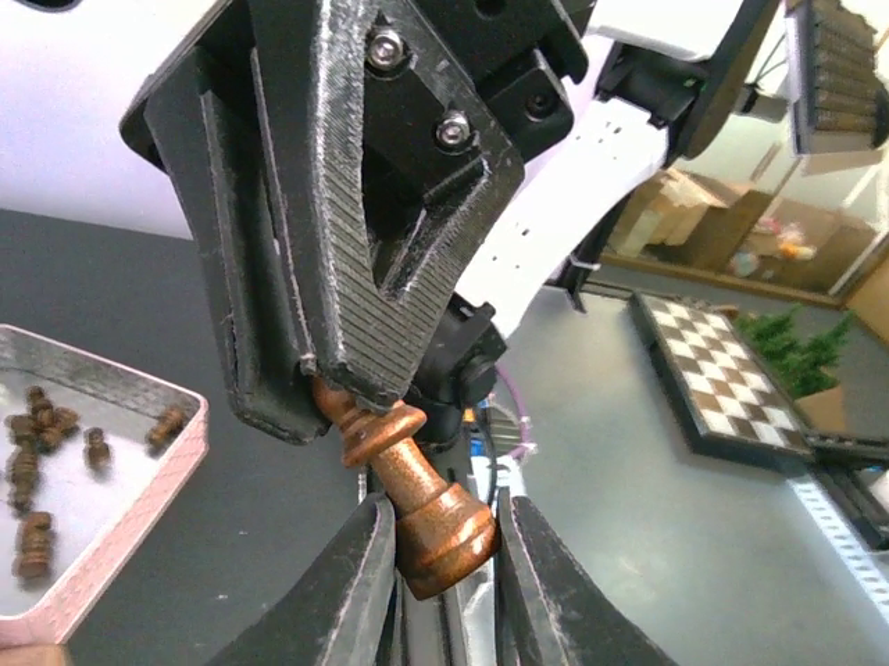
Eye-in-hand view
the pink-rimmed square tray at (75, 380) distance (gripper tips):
17 inches
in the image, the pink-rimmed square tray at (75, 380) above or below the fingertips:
above
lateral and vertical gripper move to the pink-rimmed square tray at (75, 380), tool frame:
left by 11 inches; down by 5 inches
